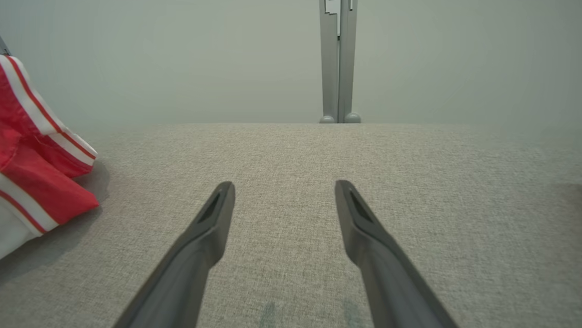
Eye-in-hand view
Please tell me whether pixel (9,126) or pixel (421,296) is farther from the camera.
pixel (9,126)
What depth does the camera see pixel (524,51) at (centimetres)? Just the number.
48.3
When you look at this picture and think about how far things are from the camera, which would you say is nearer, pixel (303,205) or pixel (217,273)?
pixel (217,273)
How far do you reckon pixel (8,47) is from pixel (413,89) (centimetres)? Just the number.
108.3
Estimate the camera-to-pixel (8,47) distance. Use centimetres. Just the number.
64.1
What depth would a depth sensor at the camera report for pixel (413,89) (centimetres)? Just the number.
56.0
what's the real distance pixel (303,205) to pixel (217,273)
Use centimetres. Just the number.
8.2
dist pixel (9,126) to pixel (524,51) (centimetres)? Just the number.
74.8
